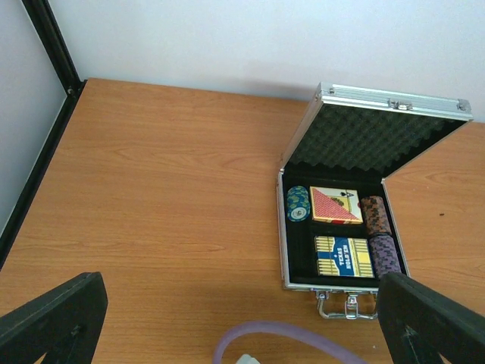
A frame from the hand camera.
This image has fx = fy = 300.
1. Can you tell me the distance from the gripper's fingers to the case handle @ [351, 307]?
41.8 cm
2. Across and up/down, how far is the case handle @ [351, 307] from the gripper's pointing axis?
right: 16.6 cm, down: 28.6 cm
